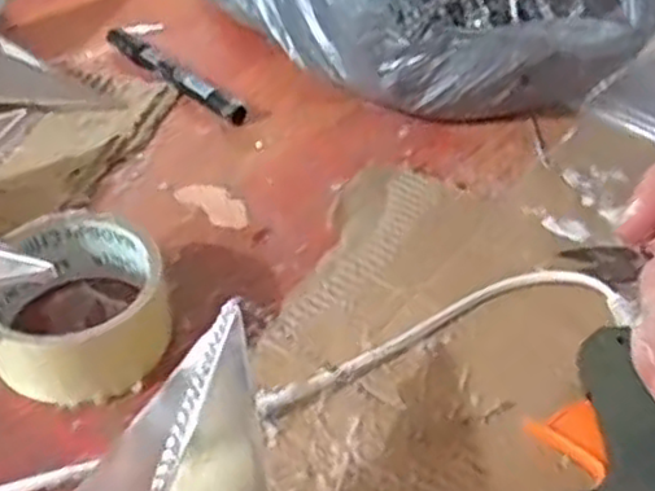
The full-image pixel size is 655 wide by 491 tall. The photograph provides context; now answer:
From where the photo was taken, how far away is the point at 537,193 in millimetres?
502

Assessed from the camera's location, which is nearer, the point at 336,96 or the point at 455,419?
the point at 455,419

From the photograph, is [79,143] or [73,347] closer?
[73,347]

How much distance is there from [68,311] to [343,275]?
139mm

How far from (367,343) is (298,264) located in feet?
0.231

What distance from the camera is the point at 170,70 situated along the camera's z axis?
1.907 ft

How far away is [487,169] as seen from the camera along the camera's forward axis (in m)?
0.523

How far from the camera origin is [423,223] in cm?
48.2

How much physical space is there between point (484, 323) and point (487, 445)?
0.225 ft

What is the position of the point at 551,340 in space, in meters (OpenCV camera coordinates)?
(0.110, 0.046, 0.413)

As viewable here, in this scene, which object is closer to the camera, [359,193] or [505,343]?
[505,343]

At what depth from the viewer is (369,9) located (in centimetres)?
49.0

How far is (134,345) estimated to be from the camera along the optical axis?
397 millimetres

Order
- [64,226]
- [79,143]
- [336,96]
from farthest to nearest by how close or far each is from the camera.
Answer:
[336,96]
[79,143]
[64,226]

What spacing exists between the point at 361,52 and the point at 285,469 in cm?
26.3

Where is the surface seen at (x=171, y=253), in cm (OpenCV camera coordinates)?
(-8.4, 0.4, 46.5)

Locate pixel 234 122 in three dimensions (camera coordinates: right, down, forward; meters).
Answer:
(-0.060, -0.079, 0.557)

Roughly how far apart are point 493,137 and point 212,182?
18.1 centimetres

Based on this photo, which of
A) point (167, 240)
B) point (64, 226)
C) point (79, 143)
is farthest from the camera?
point (79, 143)

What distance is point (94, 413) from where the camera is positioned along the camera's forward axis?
38.8cm

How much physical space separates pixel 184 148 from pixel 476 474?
0.280 m

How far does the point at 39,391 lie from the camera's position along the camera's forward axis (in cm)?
39.0

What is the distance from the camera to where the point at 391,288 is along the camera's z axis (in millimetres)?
444
